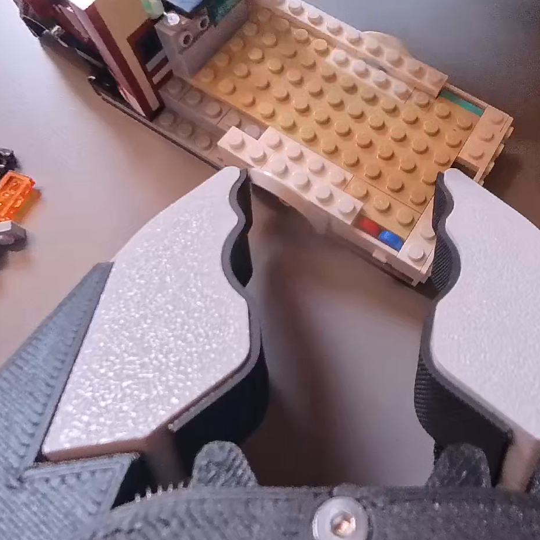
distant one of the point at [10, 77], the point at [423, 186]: the point at [10, 77]
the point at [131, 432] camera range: 70mm
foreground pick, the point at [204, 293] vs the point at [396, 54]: the point at [204, 293]
